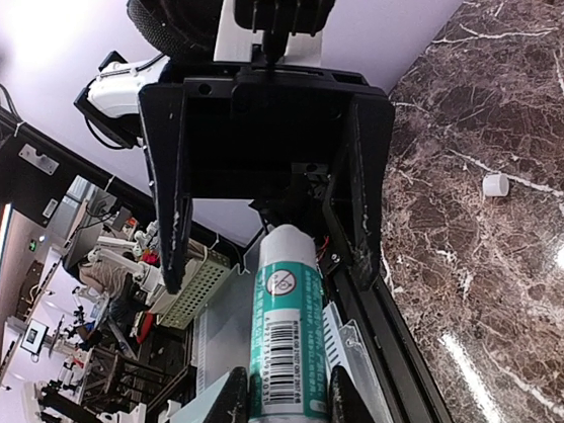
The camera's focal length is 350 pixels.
Could you estimate how far point (x=222, y=25) is from the camera in metres? Tell me briefly.
Approximately 0.184 m.
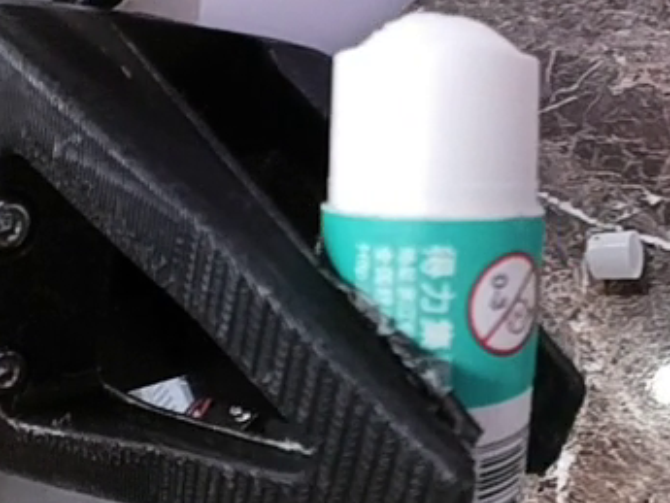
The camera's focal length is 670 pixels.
Could you estimate how far point (x=655, y=197) is from the camera in metres? Tell me briefly.
Approximately 0.327 m.
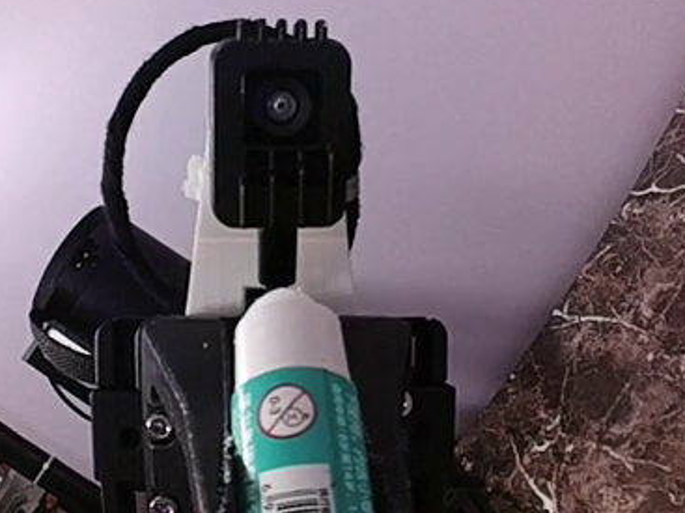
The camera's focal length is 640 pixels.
Could you estimate how far point (x=271, y=331) is from the camera in metres? Tell me briefly.
Approximately 0.112 m.
